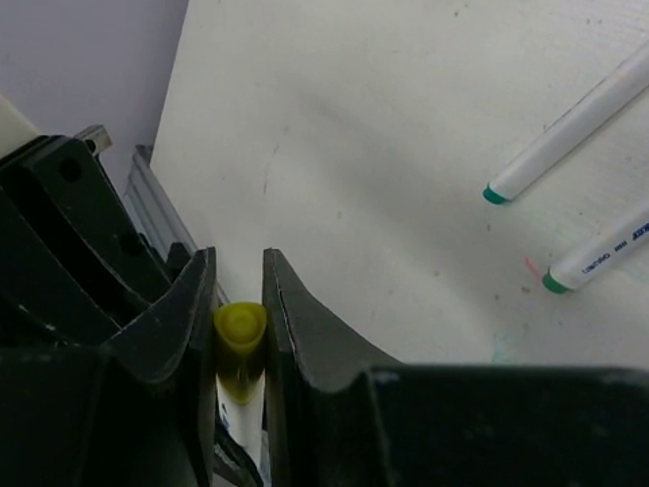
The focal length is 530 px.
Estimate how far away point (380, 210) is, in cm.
32.4
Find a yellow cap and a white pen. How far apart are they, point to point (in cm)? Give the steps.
Yellow cap: pixel (239, 321), depth: about 10.8 cm
White pen: pixel (618, 240), depth: about 19.9 cm
Difference in the image plane: about 14.2 cm
Depth difference = 19.9 - 10.8 = 9.1 cm
Distance = sqrt(difference in the image plane^2 + depth difference^2) = sqrt(14.2^2 + 9.1^2) = 16.9 cm
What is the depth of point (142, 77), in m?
0.675
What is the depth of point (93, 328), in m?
0.165
